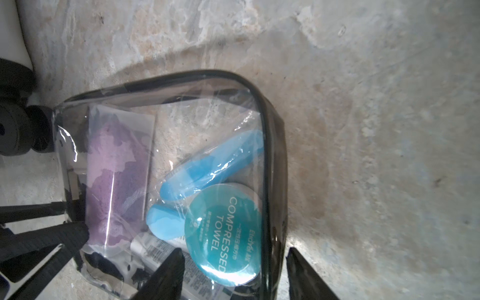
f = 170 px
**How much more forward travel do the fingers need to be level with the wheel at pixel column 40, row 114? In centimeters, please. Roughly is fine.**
15 cm

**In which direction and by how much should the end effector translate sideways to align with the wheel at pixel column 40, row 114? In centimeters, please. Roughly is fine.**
Left: 23 cm

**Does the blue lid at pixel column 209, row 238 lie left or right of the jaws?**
Left

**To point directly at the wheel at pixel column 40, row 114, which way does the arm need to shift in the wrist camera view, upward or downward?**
Up

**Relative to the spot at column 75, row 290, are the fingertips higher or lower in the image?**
Higher

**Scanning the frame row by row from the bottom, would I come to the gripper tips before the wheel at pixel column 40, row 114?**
Yes

